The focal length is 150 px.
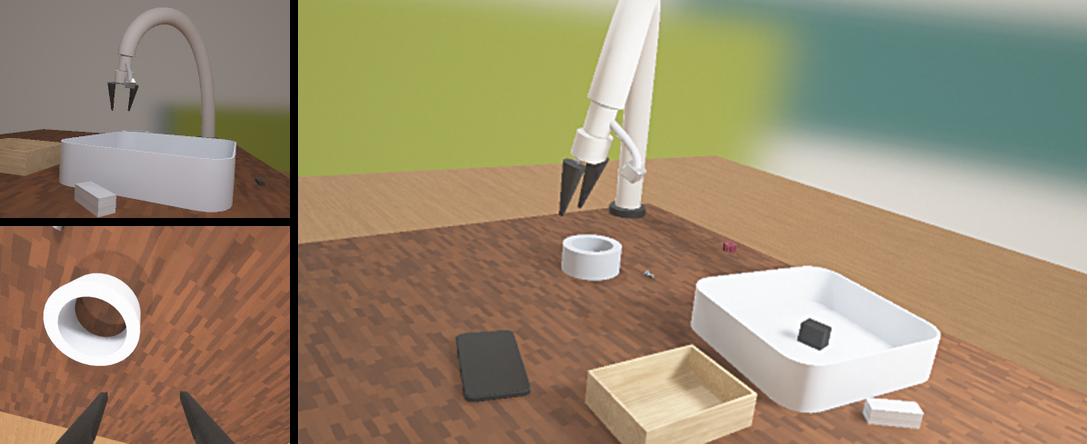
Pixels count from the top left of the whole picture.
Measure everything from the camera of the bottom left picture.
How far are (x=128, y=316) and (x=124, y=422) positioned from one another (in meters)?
0.286

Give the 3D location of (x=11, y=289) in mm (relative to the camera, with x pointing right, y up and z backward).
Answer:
(-171, 57, -195)

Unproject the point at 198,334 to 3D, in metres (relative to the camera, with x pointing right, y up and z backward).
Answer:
(0.080, 0.002, -0.229)

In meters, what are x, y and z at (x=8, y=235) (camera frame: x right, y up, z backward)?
(-0.148, 0.108, -0.165)

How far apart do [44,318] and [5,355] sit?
15.6 centimetres

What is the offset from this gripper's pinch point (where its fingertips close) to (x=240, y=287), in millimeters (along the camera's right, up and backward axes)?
(123, 107, -77)

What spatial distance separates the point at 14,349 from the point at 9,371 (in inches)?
2.22

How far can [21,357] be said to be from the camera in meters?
0.250

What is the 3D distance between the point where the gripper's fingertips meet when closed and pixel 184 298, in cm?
13.7

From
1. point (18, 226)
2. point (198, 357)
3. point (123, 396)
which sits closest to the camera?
point (18, 226)

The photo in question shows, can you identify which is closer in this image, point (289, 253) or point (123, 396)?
point (289, 253)

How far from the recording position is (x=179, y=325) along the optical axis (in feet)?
0.729

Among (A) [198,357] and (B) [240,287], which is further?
(A) [198,357]

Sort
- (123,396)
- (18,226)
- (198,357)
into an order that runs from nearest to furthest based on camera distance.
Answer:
1. (18,226)
2. (198,357)
3. (123,396)

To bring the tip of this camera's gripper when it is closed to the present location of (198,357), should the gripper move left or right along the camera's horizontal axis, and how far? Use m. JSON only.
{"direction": "right", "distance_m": 0.090}

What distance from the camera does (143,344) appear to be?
0.781 feet

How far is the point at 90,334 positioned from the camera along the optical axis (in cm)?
22.3

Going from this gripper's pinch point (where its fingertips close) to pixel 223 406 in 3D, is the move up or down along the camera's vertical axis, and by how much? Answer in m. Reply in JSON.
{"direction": "down", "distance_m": 0.104}

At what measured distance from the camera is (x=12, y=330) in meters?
0.224

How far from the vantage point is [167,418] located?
1.112 feet

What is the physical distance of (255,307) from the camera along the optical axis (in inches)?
8.21

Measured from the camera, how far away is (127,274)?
0.186 metres

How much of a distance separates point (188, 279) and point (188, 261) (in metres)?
0.021

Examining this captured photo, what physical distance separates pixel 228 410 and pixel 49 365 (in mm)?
365

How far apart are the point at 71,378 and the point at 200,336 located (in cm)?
23.3

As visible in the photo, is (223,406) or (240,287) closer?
(240,287)

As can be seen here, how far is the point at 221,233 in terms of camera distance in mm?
166
